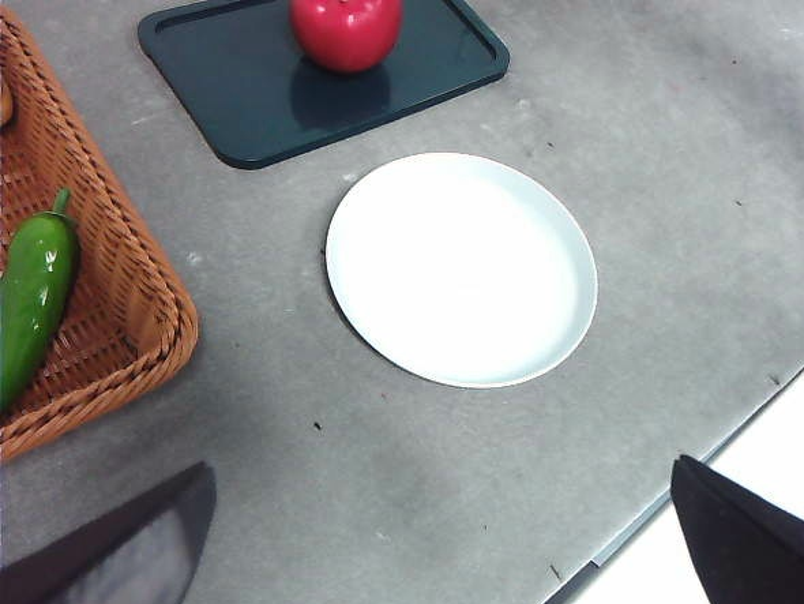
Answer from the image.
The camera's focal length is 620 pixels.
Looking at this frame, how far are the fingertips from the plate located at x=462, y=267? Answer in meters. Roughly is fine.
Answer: 0.31
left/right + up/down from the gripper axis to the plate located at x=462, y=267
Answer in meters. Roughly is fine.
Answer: right by 0.01, down by 0.04
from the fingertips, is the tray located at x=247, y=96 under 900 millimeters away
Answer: yes
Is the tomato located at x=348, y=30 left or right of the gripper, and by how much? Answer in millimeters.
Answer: left by 72
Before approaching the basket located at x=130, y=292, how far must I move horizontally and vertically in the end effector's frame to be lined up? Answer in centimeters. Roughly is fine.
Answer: left by 17, down by 3
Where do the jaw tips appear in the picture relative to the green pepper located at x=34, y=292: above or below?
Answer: below
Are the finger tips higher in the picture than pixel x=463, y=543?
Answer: yes
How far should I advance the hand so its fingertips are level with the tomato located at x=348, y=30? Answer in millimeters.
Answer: 392
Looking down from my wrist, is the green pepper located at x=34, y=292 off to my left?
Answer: yes
